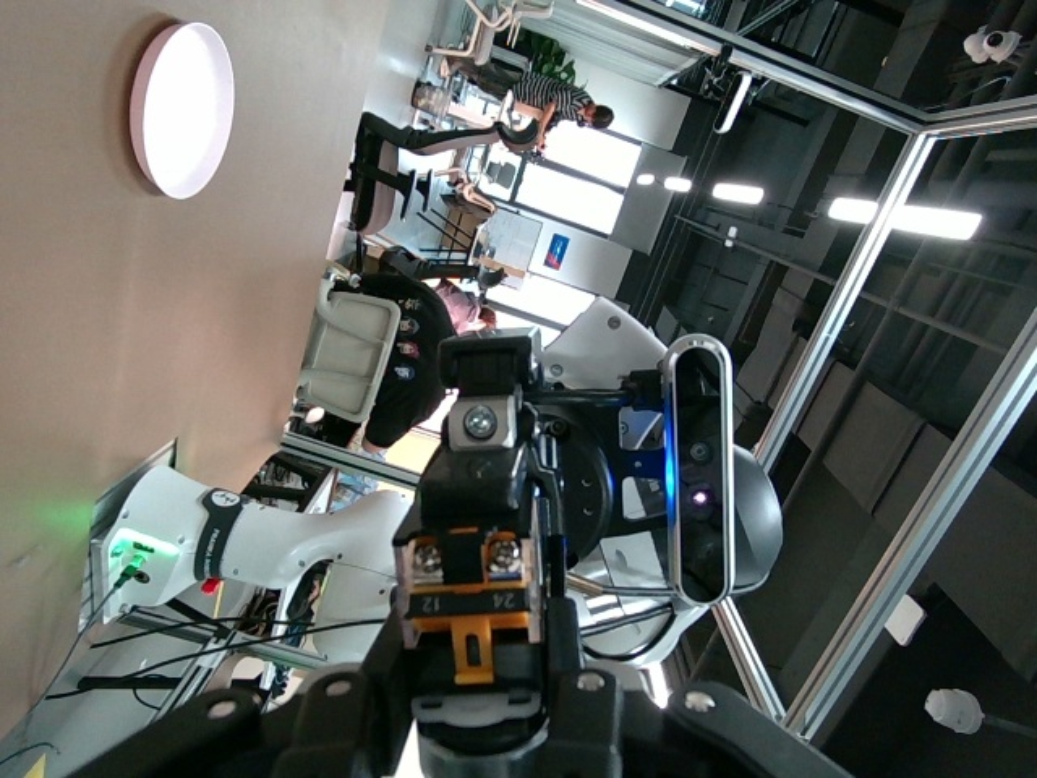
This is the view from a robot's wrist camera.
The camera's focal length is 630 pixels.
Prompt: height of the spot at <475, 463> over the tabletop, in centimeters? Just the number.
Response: 40.0

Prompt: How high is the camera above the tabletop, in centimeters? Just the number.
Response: 39.1

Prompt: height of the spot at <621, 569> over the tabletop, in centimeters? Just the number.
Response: 49.9

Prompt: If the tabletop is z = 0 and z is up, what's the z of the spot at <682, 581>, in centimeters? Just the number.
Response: 50.8

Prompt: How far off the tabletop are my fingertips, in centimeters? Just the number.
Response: 41.7

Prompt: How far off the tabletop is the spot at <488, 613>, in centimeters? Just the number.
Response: 41.0

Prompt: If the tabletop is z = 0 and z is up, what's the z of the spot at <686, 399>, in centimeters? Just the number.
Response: 48.4

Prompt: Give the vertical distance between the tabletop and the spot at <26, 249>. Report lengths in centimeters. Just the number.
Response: 0.0

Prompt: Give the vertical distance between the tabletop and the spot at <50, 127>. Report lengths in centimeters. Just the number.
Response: 0.0

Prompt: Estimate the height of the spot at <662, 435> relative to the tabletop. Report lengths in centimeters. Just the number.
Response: 48.1

